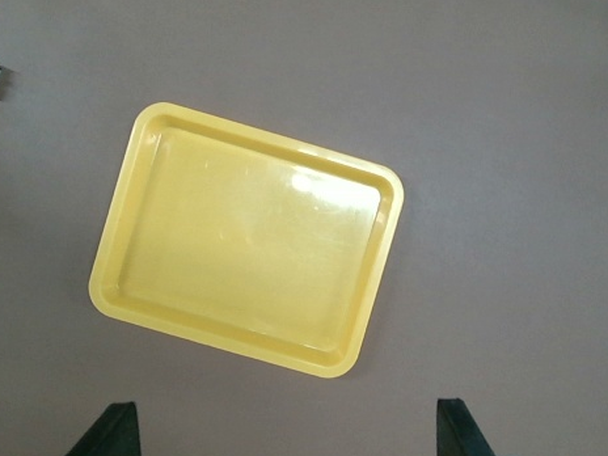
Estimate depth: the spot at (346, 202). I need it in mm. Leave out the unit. 631
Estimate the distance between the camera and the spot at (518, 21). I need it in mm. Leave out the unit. 620
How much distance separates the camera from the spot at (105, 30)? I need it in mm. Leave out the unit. 630
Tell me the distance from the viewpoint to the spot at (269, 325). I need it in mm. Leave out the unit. 636
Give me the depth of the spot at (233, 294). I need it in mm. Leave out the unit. 636
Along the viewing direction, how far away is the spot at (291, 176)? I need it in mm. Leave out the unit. 631
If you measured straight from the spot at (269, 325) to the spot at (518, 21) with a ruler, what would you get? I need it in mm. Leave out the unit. 492
